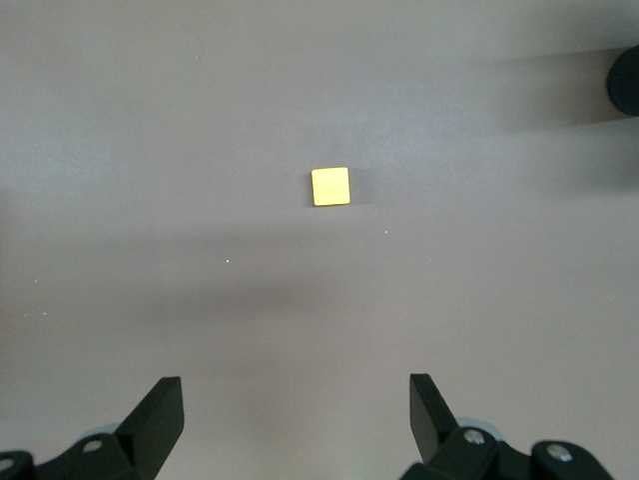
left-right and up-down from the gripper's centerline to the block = right: 28 mm; up: 88 mm
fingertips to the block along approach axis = 380 mm
